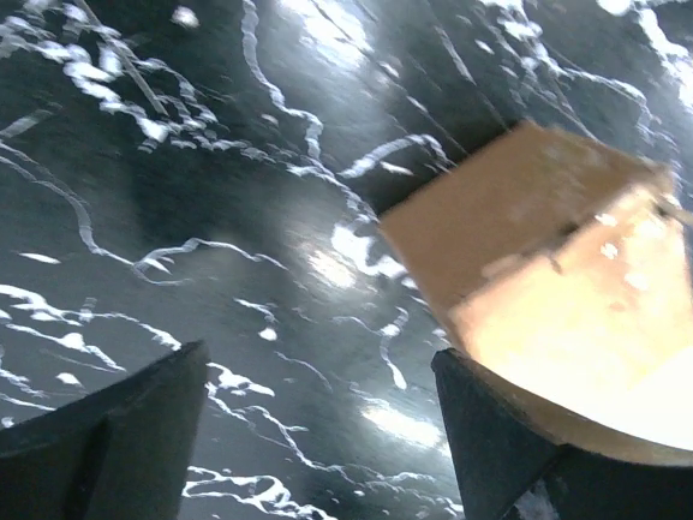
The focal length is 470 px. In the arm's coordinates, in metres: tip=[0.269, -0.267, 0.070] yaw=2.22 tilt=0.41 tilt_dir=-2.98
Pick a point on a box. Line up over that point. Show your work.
Box: at (541, 251)
Where the gripper would land: (296, 271)
Offset right in the picture ≈ 0.058 m
Offset up in the picture ≈ 0.037 m
Picture right, in the arm's axes = (cos(yaw), sin(yaw)) = (cos(2.22), sin(2.22)) = (-0.605, 0.797)
Picture up, in the arm's axes = (-sin(yaw), cos(yaw)) = (-0.797, -0.605)
Move = offset right · picture right + offset up · picture up = 0.058 · (-0.605, 0.797) + 0.037 · (-0.797, -0.605) = (-0.065, 0.024) m
Goal = tip + move = (0.269, -0.267) + (-0.065, 0.024) = (0.204, -0.243) m
Length of the move = √((-0.065)² + 0.024²) = 0.069 m
Lined up already (within 0.02 m)? 0.069 ≥ 0.02, so no
